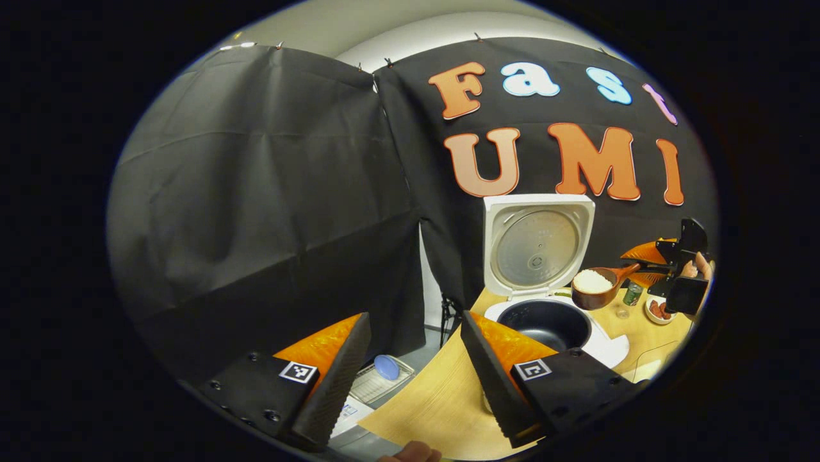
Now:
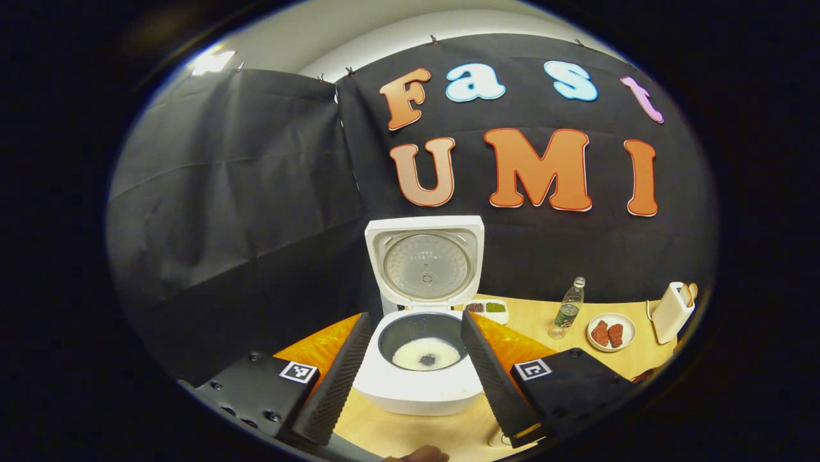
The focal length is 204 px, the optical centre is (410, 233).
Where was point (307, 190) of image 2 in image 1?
[359, 176]
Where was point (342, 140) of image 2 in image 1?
[387, 129]
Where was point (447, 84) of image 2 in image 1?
[503, 79]
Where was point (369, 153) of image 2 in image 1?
[415, 143]
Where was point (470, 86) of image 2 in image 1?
[526, 82]
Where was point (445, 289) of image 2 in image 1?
[549, 272]
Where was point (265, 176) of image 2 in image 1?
[314, 156]
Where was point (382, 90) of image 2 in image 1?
[431, 80]
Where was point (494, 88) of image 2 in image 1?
[550, 87]
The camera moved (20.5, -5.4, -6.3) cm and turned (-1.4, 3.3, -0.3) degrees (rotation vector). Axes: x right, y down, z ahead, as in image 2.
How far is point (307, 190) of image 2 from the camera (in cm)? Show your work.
In image 1: (359, 176)
Lens distortion: too large to triangulate
Depth: about 76.8 cm
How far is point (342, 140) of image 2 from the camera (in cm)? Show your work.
In image 1: (387, 129)
Lens distortion: too large to triangulate
Depth: about 98.2 cm
